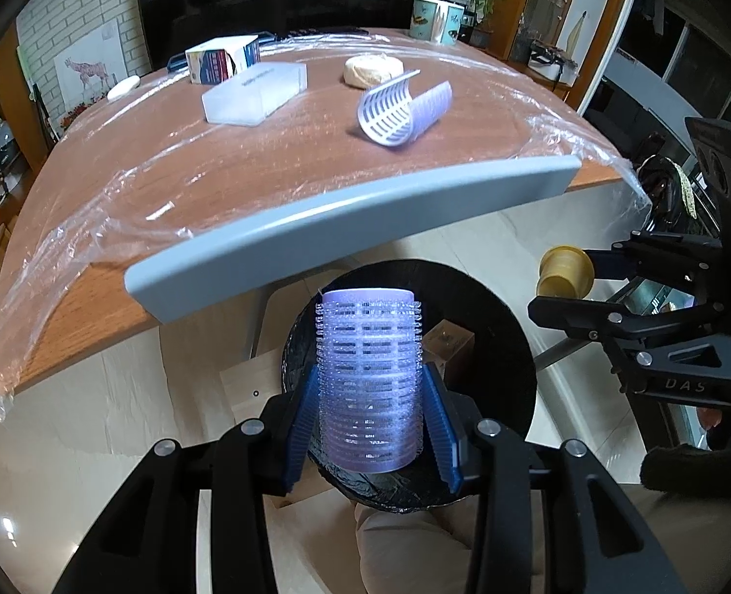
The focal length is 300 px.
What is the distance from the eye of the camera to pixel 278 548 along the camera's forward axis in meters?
0.642

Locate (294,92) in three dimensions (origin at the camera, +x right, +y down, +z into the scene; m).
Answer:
(-0.059, -0.169, 0.201)

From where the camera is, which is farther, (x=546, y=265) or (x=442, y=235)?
(x=442, y=235)

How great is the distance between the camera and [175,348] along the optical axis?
2.900 feet

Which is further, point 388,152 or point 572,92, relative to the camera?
point 572,92

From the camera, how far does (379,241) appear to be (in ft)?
0.499

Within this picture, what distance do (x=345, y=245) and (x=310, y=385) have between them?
0.070 metres

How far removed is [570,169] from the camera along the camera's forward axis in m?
0.168

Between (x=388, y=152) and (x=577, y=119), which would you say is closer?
(x=388, y=152)

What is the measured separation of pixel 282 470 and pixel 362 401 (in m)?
0.041

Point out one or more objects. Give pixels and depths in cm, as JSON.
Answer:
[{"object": "purple hair roller", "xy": [369, 379], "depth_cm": 9.9}, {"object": "black-lined trash bin", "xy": [513, 343], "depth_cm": 27.2}]

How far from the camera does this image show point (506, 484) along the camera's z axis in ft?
0.174

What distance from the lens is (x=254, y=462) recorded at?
0.214ft

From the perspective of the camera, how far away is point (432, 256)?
1136 millimetres

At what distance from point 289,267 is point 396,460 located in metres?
0.096

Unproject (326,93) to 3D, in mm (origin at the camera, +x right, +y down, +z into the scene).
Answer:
(-33, -171, 209)

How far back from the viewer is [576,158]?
0.558 ft

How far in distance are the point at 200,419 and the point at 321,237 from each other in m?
0.926
